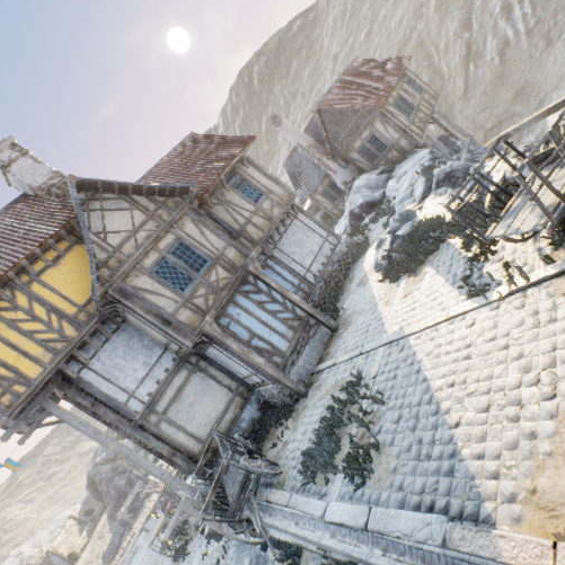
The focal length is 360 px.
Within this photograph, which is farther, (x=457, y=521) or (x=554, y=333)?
(x=554, y=333)

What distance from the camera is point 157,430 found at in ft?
39.9

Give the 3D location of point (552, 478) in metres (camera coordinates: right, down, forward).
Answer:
(3.02, 2.18, 4.11)

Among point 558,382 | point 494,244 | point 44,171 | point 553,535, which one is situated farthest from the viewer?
point 44,171

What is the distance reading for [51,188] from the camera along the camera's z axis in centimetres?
1448

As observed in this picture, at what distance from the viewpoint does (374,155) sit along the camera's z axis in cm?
2163

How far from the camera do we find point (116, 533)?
42082 mm

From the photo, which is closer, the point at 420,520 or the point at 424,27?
the point at 420,520

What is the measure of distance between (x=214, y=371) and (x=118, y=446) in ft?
12.4

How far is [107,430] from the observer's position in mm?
56603

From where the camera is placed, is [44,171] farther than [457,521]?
Yes

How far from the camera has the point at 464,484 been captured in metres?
5.04

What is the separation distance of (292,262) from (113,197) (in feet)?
24.4

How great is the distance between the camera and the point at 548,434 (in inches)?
174

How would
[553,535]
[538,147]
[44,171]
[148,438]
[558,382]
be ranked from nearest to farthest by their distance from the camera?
[553,535]
[558,382]
[538,147]
[148,438]
[44,171]

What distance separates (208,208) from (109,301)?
5351 mm

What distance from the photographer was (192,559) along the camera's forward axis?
21.3 metres

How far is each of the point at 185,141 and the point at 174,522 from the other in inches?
687

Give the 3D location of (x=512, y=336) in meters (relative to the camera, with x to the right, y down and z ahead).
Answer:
(3.71, 0.85, 5.81)

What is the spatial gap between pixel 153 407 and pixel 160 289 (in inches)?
161

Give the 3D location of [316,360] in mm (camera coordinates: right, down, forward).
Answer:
(1211, 2723, 12950)

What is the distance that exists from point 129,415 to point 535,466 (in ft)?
37.0

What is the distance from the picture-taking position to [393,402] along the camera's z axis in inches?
299
